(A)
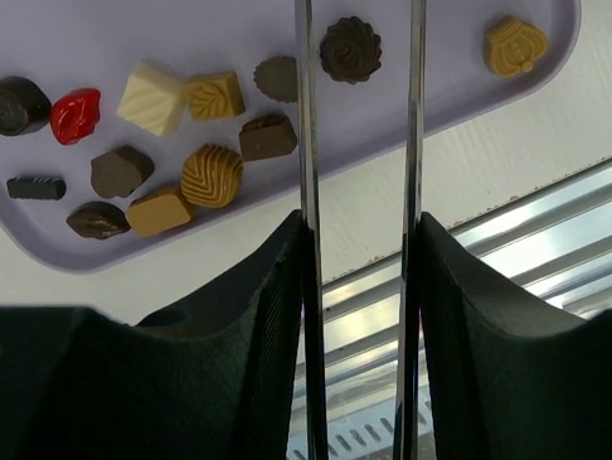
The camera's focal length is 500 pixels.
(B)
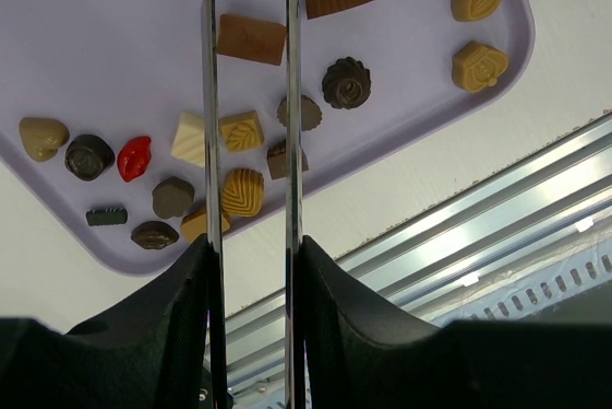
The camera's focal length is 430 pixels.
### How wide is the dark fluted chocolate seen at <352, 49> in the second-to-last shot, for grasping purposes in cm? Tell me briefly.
About 2.8 cm across.

